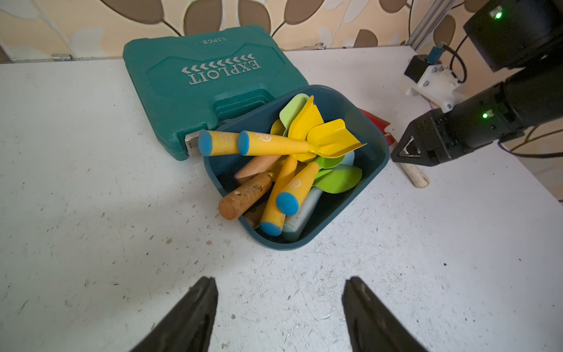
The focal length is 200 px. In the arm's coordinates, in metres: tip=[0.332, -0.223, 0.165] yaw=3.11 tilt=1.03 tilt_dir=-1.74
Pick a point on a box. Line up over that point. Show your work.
Box: at (335, 106)
Where the gripper would land: (251, 296)
Error right in the picture: about 0.118 m
Error up in the picture: about 0.262 m
Picture right, in the arm's axes = (cos(yaw), sin(yaw)) = (cos(3.11), sin(3.11)) = (-1.000, 0.032)
Picture up, in the arm's axes = (-sin(yaw), cos(yaw)) = (-0.032, -1.000)
Move = error right * picture right + error up * picture up = 0.118 * (-1.000, 0.032) + 0.262 * (-0.032, -1.000) = (-0.126, -0.258) m
New position = tip + move = (0.332, -0.223) + (-0.126, -0.258) = (0.206, -0.481) m
Distance to move = sqrt((-0.126)^2 + (-0.258)^2) = 0.287 m
Lined up to begin with (within 0.02 m)? 0.287 >= 0.02, so no
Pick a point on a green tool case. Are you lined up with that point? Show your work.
Green tool case: at (202, 78)
Where the gripper would land: (251, 296)
Error right in the picture: about -0.096 m
Error up in the picture: about 0.257 m
Picture right, in the arm's axes = (cos(yaw), sin(yaw)) = (cos(3.11), sin(3.11)) = (-1.000, 0.032)
Picture up, in the arm's axes = (-sin(yaw), cos(yaw)) = (-0.032, -1.000)
Move = error right * picture right + error up * picture up = -0.096 * (-1.000, 0.032) + 0.257 * (-0.032, -1.000) = (0.088, -0.260) m
New position = tip + move = (0.332, -0.223) + (0.088, -0.260) = (0.420, -0.483) m
Distance to move = sqrt(0.088^2 + (-0.260)^2) = 0.274 m
Lined up (within 0.02 m)? 0.274 >= 0.02, so no
